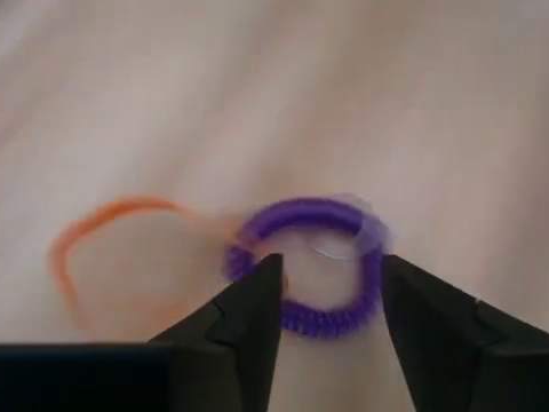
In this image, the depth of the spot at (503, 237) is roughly 0.129 m.
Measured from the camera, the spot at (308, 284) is 0.124 m away.
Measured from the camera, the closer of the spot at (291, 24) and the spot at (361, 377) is the spot at (361, 377).
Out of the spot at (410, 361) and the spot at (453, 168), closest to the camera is the spot at (410, 361).
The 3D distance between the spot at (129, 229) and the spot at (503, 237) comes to 0.134 m.
